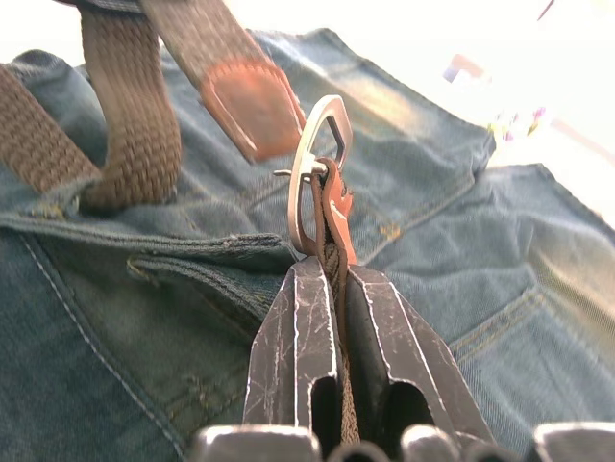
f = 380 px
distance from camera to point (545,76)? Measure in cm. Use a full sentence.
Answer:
The camera is separated from point (545,76) by 38.6cm.
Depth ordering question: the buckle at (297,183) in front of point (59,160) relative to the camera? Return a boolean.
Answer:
true
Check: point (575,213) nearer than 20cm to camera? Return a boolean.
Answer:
false
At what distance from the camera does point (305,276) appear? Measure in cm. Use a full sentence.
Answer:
Point (305,276) has a depth from the camera of 8.0cm.
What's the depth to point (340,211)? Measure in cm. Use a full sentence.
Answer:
The distance between the camera and point (340,211) comes out to 11.1cm.
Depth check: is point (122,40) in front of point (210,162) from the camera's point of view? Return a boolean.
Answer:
true
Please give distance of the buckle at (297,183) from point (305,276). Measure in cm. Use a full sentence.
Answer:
Taking depth into account, the buckle at (297,183) and point (305,276) are 2.9cm apart.
